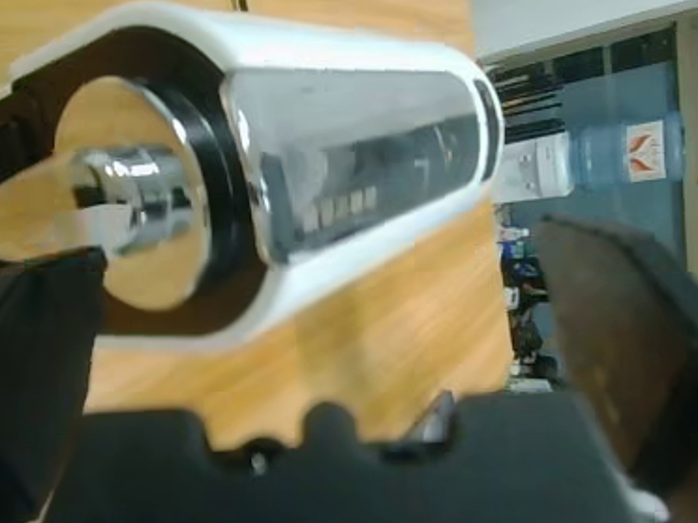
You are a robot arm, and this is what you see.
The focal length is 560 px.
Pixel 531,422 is 28.6 cm above the table.
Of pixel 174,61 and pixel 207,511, pixel 174,61 is lower.
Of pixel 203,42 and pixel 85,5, pixel 203,42 is higher.
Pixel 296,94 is 21.4 cm above the table.
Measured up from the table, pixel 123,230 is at 18.2 cm.
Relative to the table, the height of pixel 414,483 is 27.9 cm.
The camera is 30.0 cm above the table.
